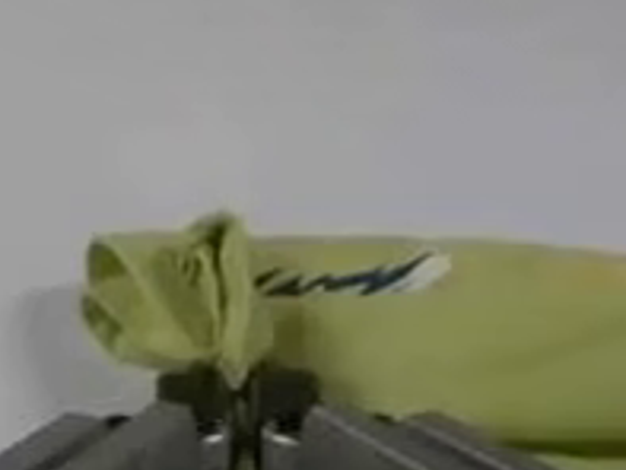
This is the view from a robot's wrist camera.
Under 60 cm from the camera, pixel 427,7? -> yep
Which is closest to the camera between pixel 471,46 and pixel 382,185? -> pixel 382,185
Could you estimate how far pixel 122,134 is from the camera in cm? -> roughly 31.8 cm
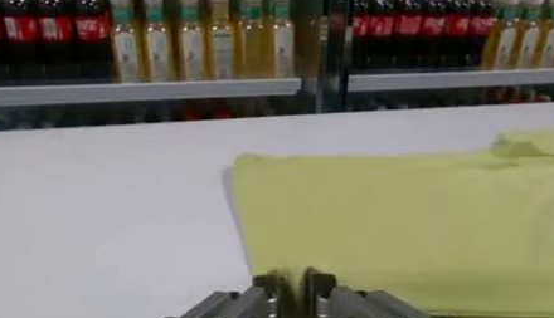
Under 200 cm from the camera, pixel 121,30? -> yep
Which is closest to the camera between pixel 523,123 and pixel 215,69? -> pixel 523,123
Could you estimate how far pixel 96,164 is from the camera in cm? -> roughly 37.8 cm
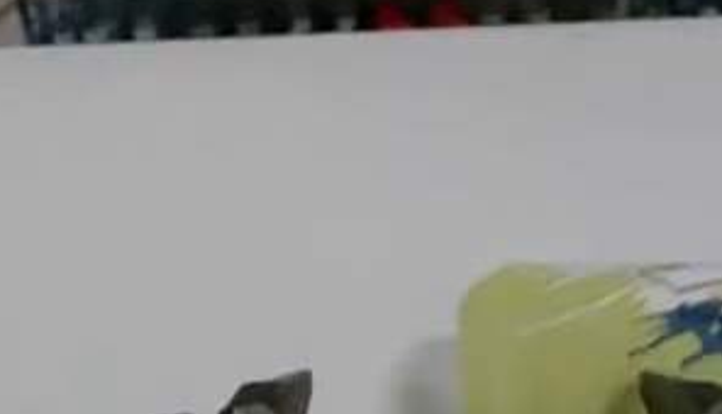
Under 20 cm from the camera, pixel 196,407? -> nope
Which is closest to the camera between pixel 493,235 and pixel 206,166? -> pixel 493,235
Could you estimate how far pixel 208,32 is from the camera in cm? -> roughly 125.4 cm
